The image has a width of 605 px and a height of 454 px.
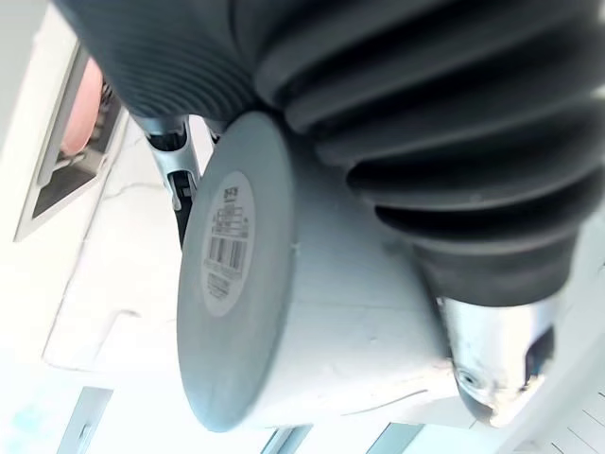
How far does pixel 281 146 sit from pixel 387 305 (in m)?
0.05

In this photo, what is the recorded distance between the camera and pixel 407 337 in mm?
76

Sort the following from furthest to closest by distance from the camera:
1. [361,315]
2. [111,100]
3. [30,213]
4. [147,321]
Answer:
[147,321] > [111,100] > [30,213] > [361,315]

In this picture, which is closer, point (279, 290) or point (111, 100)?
point (279, 290)

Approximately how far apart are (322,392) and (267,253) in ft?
0.12

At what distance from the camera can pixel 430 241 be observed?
0.203 ft

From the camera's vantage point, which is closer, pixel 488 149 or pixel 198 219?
pixel 488 149

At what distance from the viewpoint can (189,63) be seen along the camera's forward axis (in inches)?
2.73

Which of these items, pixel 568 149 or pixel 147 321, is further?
pixel 147 321

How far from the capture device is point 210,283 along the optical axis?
0.09m

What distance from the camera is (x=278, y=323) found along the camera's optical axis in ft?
0.21

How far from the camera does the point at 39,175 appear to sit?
28.8 cm

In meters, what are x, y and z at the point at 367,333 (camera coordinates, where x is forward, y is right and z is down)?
(0.071, 0.014, 0.025)

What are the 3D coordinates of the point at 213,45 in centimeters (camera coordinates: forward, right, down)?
(6.3, -2.1, -4.1)

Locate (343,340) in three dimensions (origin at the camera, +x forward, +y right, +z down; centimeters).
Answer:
(6.8, 0.8, 2.6)

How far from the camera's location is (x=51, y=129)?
0.908 ft

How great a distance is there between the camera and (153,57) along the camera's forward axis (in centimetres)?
6.8

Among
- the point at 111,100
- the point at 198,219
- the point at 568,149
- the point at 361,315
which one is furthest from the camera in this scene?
the point at 111,100

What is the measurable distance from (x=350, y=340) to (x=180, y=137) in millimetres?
100

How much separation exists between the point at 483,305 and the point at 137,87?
10.3 centimetres

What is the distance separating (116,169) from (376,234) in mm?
828

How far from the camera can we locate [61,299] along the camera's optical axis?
678 millimetres

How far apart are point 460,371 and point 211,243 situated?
0.08 m
